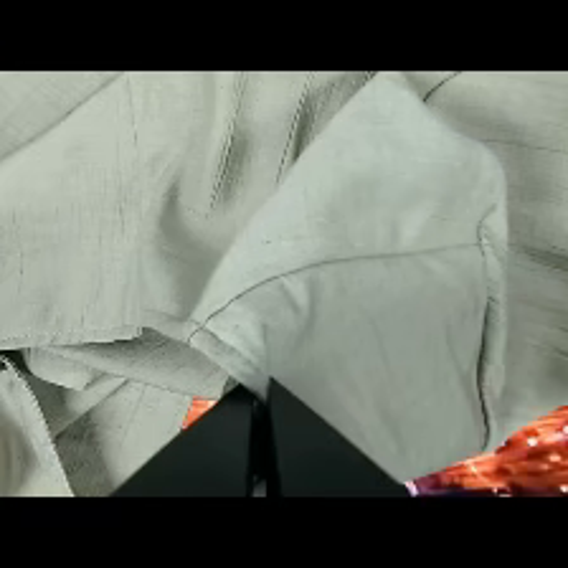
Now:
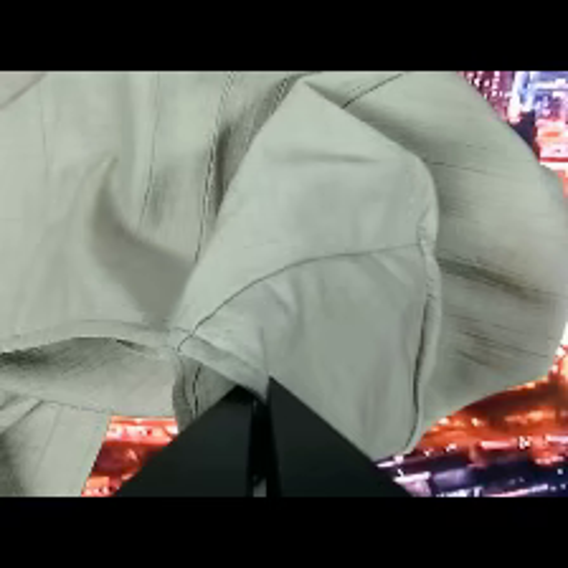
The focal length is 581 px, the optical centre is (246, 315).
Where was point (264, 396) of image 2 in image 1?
on the gripper
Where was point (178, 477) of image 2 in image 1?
on the gripper
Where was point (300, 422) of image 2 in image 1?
on the gripper
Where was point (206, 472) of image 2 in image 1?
on the gripper
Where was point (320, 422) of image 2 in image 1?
on the gripper
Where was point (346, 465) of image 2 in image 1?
on the gripper
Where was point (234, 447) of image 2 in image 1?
on the gripper
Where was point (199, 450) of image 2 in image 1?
on the gripper
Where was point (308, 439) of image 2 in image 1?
on the gripper
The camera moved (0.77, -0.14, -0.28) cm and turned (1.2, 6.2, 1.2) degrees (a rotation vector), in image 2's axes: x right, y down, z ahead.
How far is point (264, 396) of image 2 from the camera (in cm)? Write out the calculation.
Same point in image 1: it moves with the camera, so can't triangulate
Depth ≈ 14.8 cm
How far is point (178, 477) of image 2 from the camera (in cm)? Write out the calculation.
Same point in image 1: it moves with the camera, so can't triangulate
Depth ≈ 10.3 cm
